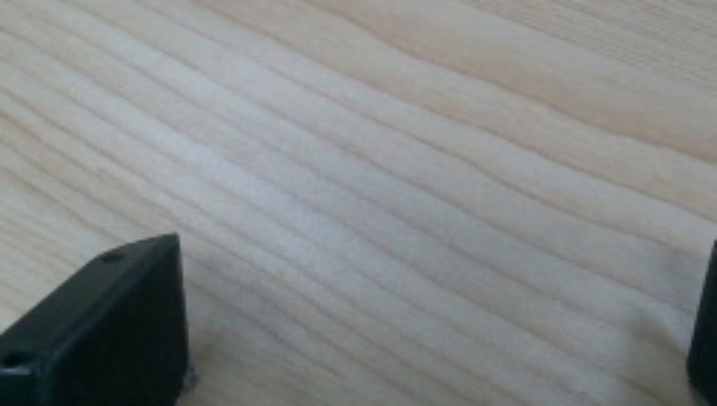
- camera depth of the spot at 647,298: 10.6cm.
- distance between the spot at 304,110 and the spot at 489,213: 4.3cm.
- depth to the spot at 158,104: 13.1cm.
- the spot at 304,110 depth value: 12.9cm.
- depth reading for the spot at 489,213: 11.5cm.
